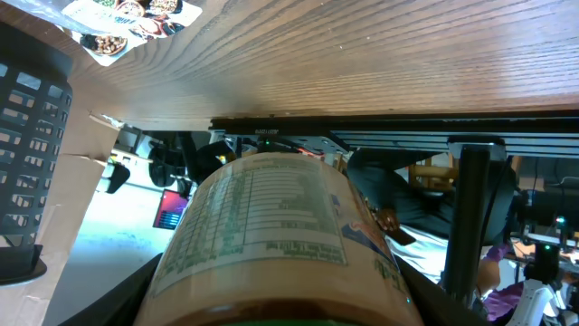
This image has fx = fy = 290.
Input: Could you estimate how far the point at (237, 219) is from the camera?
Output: 7 cm or so.
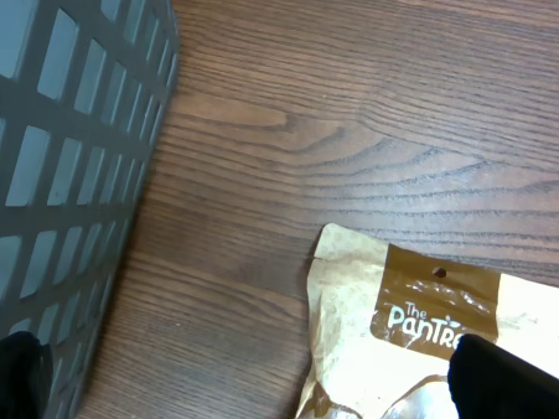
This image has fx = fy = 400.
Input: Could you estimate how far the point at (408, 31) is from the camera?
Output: 28 cm or so.
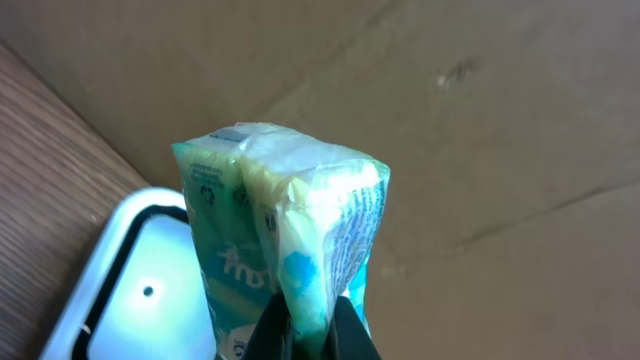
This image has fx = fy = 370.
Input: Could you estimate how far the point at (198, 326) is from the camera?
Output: 18 cm or so.
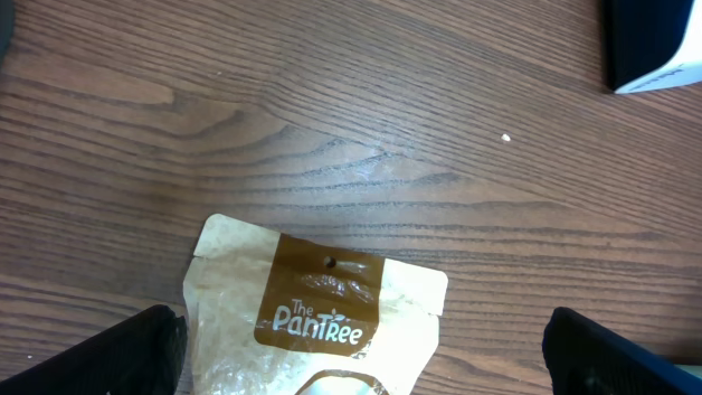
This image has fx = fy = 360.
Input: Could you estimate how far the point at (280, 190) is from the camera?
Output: 23 cm or so.
